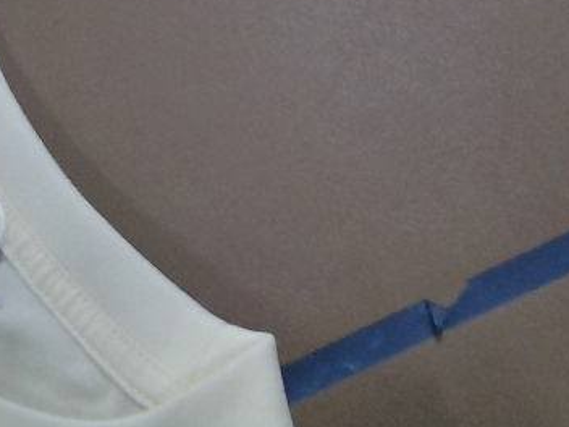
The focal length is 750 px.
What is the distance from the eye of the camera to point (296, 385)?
0.198 m

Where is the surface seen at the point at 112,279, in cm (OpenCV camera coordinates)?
(-5.0, 1.9, 21.4)

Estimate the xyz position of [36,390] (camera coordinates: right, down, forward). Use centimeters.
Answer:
(-7.1, 5.0, 20.7)

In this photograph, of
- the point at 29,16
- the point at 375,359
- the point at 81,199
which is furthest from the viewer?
the point at 29,16

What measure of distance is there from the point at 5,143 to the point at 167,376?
0.095 metres

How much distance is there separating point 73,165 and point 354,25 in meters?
0.098

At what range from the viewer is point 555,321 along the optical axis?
19.8cm

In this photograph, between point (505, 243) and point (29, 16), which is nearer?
point (505, 243)

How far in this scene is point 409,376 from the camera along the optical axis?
0.196 metres

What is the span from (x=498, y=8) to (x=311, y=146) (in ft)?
0.229

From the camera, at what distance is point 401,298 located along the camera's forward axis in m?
0.204

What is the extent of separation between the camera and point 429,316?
0.201 m

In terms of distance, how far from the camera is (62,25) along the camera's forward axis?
0.826 ft

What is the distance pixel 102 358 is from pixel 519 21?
0.156 meters

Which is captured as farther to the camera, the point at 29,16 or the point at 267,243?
the point at 29,16

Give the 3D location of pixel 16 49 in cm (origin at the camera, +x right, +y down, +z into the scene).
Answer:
(-9.0, -5.5, 25.1)

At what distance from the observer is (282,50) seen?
9.31 inches

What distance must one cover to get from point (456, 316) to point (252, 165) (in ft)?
0.239

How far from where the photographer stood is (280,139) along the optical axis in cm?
22.6

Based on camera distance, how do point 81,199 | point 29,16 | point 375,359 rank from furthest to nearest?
point 29,16 > point 81,199 > point 375,359

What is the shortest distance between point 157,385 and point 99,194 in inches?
2.50

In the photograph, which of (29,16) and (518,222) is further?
(29,16)

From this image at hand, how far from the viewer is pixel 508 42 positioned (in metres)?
0.227
